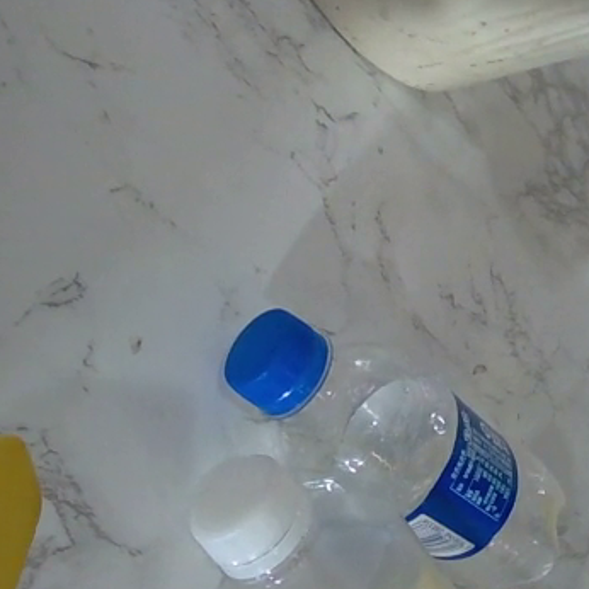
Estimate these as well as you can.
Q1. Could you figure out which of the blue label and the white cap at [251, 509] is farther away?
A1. blue label

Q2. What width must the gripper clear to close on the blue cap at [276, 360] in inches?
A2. 1.2

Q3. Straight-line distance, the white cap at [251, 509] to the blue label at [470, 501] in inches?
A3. 3.4

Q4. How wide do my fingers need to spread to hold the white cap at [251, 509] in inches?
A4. 1.3

